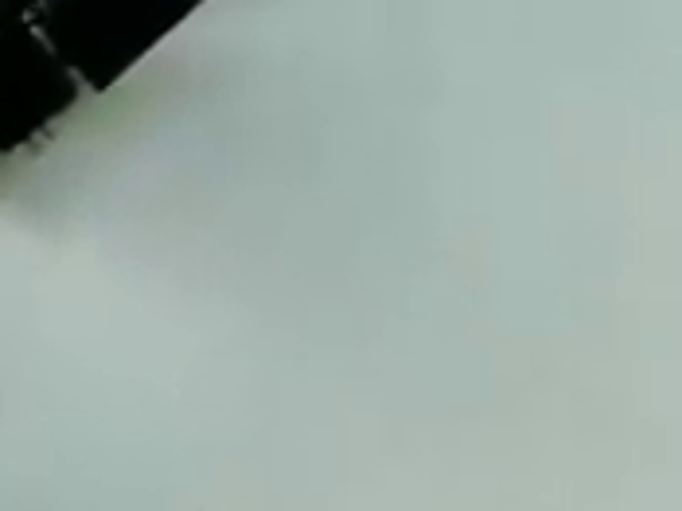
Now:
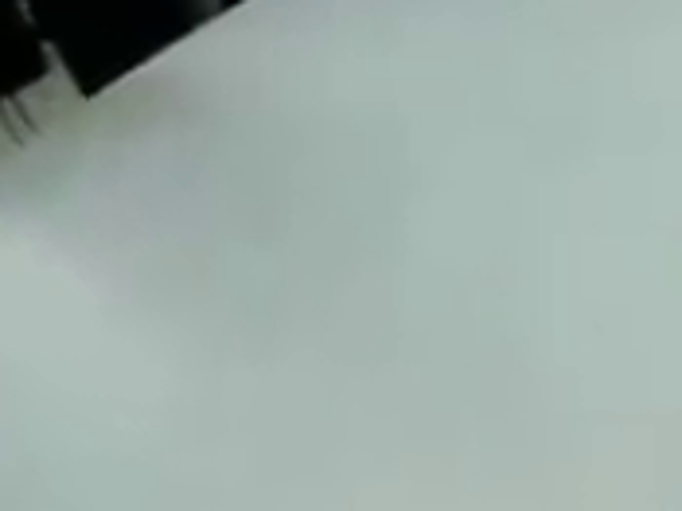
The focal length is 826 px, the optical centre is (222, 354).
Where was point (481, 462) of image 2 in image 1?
[528, 368]
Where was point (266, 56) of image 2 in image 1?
[267, 23]
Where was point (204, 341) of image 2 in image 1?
[230, 303]
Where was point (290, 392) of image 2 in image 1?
[321, 335]
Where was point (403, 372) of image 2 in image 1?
[434, 292]
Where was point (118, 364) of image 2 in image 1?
[148, 344]
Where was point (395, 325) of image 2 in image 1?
[421, 247]
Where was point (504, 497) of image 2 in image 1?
[558, 401]
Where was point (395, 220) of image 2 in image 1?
[408, 144]
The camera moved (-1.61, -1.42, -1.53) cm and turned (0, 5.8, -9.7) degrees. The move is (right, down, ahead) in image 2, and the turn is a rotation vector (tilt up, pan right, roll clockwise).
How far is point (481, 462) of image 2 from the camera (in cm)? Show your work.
Match in image 1: (528, 368)
Lens distortion: too large to triangulate
Estimated depth ~ 20.9 cm
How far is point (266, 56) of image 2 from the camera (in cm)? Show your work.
Match in image 1: (267, 23)
Lens distortion: too large to triangulate
Estimated depth ~ 48.7 cm
